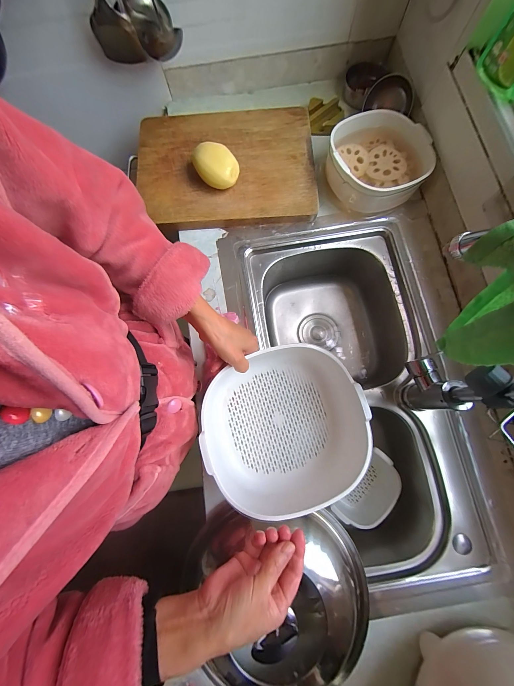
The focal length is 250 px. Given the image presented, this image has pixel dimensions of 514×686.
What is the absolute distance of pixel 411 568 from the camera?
17.22 inches

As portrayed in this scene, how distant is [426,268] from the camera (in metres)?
0.54

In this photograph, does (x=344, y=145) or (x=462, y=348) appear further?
(x=344, y=145)

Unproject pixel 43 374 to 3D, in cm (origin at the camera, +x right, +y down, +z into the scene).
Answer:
(-10.4, 1.5, 12.1)

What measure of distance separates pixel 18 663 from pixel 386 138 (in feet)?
3.11

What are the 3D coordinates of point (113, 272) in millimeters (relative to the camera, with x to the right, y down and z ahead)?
(-182, -90, 317)

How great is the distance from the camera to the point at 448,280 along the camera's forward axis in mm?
528

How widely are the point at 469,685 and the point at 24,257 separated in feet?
2.32

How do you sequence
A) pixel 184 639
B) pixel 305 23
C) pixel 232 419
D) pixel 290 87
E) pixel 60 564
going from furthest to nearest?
pixel 290 87 → pixel 305 23 → pixel 232 419 → pixel 184 639 → pixel 60 564

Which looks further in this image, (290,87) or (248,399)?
(290,87)

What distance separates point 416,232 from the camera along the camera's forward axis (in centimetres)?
56.9

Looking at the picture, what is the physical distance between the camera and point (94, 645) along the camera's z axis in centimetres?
22.7

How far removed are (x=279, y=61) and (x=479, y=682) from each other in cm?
118.1

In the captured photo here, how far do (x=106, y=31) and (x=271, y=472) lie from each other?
3.017ft

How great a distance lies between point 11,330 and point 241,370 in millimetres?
300

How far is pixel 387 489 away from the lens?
57.3 centimetres

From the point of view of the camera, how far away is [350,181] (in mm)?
499

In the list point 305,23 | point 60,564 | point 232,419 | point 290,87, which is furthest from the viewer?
point 290,87

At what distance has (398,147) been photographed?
1.796ft

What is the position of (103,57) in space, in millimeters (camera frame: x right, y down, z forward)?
(-338, -625, 547)

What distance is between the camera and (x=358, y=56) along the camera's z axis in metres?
0.61

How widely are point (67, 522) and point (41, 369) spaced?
0.494 feet

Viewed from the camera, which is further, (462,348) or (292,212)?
(292,212)
